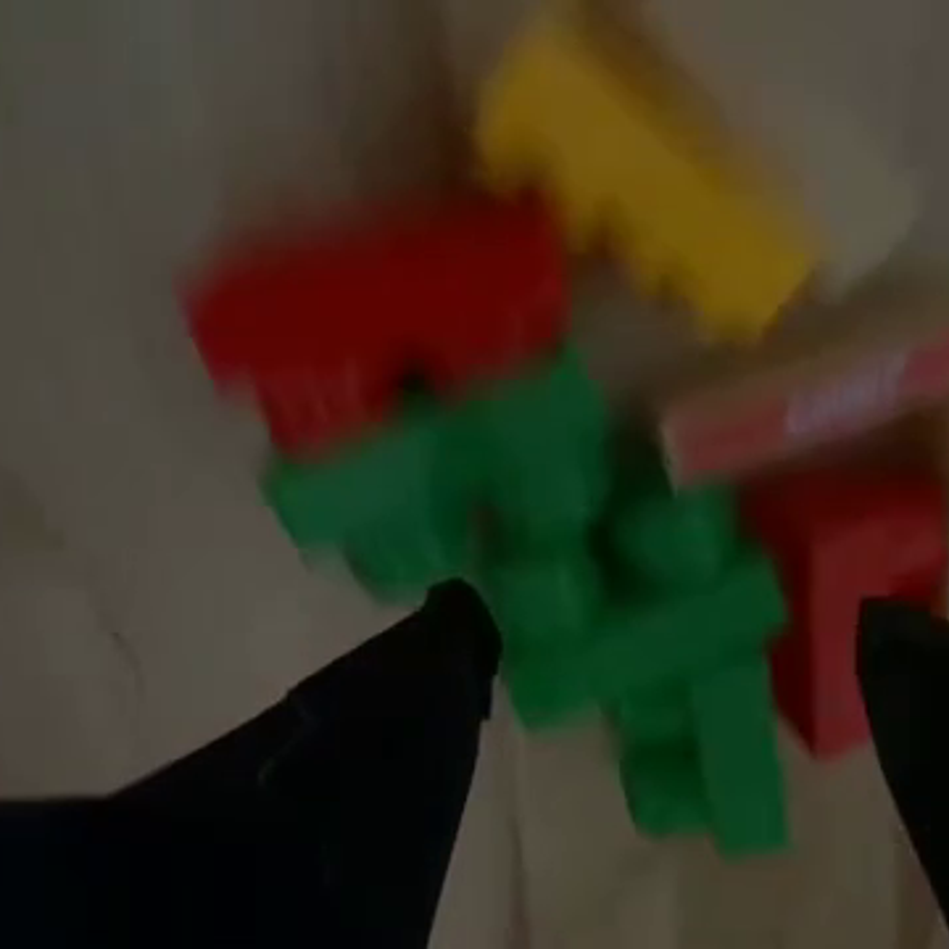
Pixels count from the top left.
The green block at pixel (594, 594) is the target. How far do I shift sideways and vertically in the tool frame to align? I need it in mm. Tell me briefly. Go 12 millimeters left and 32 millimeters down.
